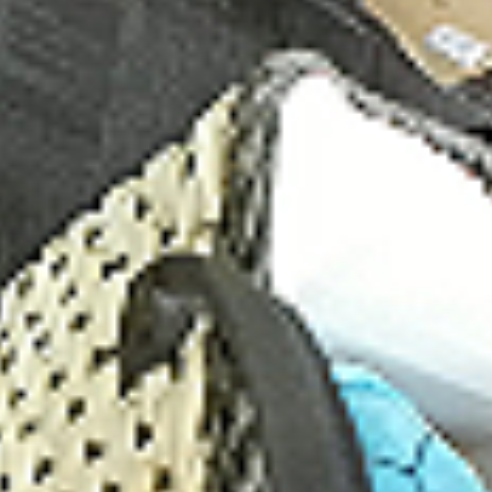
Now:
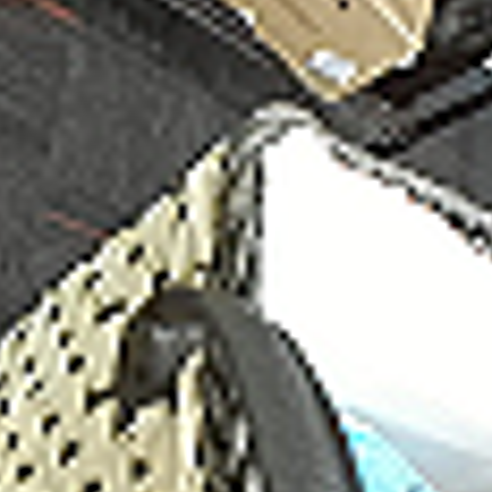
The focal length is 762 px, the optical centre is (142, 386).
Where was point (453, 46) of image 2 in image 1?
out of view
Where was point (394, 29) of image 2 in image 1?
out of view
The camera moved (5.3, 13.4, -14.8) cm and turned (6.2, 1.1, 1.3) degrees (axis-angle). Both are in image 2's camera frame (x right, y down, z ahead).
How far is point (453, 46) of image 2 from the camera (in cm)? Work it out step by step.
Same point in image 1: out of view, so can't triangulate
Estimated depth: about 94.8 cm
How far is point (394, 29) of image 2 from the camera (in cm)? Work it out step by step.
Same point in image 1: out of view, so can't triangulate
Estimated depth: about 86.6 cm
